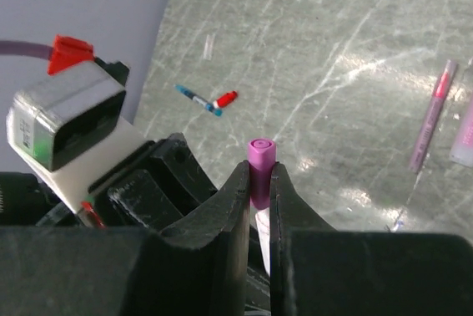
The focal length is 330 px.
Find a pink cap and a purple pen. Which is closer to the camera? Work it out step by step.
Pink cap: pixel (262, 149), depth ≈ 13.6 cm
Purple pen: pixel (442, 87), depth ≈ 32.7 cm
Compare the depths: 13.6 < 32.7
Closer: pink cap
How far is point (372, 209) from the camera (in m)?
0.369
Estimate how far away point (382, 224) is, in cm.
36.1
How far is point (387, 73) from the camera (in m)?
0.367
